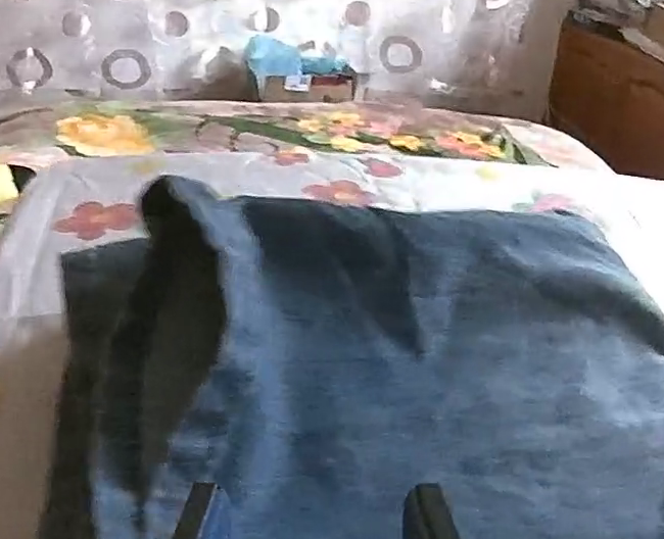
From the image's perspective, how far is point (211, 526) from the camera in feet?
0.322

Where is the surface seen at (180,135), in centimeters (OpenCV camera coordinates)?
(-30.8, -28.0, 124.7)

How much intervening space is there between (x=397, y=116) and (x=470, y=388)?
132.6cm

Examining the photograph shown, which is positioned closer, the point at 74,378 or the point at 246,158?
the point at 74,378

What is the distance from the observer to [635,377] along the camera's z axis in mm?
241

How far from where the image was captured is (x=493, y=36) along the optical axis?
209.5cm

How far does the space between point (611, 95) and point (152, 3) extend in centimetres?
153.7

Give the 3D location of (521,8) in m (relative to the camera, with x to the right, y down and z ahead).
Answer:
(0.681, -0.959, 2.068)

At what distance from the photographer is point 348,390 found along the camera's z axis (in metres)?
0.221

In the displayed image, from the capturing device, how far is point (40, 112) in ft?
4.114

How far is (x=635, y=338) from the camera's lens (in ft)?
0.855

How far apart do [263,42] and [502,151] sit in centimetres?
96.3

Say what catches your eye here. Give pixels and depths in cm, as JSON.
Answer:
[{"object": "pants", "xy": [406, 400], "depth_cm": 22.2}]

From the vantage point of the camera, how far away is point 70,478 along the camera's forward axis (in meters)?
0.198

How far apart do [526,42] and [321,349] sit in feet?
7.298

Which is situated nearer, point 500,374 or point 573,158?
point 500,374

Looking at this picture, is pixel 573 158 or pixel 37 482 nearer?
pixel 37 482

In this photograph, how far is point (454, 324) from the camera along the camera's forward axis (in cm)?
24.8
